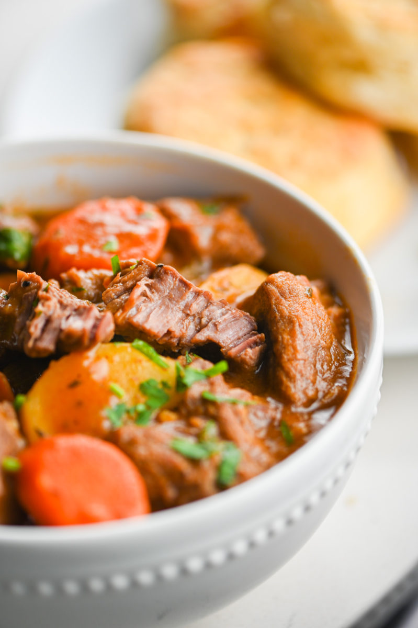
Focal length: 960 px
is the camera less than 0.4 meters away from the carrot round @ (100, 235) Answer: yep
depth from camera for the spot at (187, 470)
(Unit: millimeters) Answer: 173 millimeters
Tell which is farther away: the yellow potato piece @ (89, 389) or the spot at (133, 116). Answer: the spot at (133, 116)
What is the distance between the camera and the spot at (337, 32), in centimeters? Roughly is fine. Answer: 34 centimeters
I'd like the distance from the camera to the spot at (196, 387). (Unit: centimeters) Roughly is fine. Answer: 19 centimeters
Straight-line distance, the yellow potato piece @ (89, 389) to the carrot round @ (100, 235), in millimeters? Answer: 58 millimeters
